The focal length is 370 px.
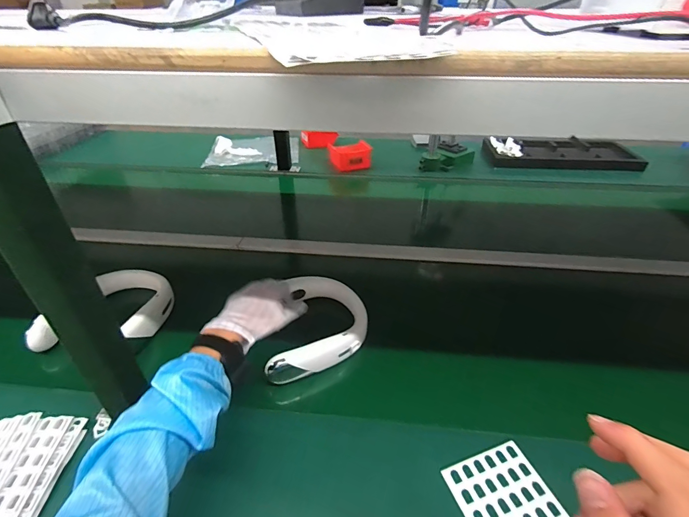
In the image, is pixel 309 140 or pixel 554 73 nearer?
pixel 554 73

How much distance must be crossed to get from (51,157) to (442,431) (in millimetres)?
1577

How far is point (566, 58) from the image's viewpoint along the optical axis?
0.24m

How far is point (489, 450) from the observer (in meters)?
0.47

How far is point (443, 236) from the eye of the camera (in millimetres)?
1502

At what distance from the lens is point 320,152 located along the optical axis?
1.39m

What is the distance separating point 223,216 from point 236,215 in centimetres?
5.1

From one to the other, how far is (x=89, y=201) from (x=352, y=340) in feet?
4.16

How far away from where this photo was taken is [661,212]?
1.42 m

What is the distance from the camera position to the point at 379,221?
1352 millimetres

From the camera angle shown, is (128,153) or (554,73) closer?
(554,73)

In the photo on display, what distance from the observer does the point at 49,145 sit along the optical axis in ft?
4.36

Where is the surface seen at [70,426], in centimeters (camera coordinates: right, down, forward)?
(-36.9, 22.5, 49.0)

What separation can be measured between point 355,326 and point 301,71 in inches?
17.53

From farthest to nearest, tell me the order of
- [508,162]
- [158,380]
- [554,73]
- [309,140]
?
[309,140]
[508,162]
[158,380]
[554,73]

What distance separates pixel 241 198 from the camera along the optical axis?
1.25 metres

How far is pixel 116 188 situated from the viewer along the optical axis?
4.454 ft

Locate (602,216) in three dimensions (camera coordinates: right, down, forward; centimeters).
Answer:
(102.9, -16.9, 145.8)

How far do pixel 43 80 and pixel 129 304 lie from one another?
46.5 cm

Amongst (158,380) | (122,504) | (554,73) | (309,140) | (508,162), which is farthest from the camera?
(309,140)

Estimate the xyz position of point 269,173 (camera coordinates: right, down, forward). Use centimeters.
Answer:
(-25.2, -28.3, 121.3)

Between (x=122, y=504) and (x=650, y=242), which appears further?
(x=650, y=242)

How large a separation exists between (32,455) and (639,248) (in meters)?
1.86
